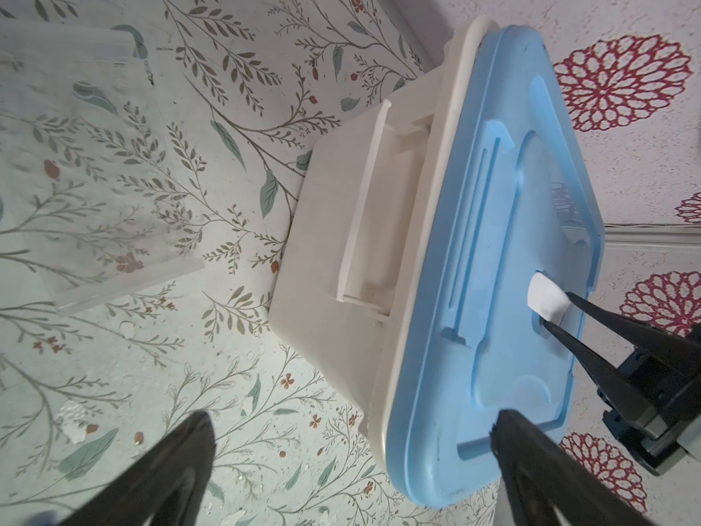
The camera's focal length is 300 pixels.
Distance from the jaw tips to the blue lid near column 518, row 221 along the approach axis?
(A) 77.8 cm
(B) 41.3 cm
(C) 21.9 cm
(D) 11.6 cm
(D) 11.6 cm
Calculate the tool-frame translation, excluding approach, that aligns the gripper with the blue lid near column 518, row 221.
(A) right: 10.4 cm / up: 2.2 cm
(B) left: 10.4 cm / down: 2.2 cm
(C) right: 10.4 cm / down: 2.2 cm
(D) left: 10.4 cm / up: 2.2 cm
(A) right: 10.4 cm / up: 2.2 cm
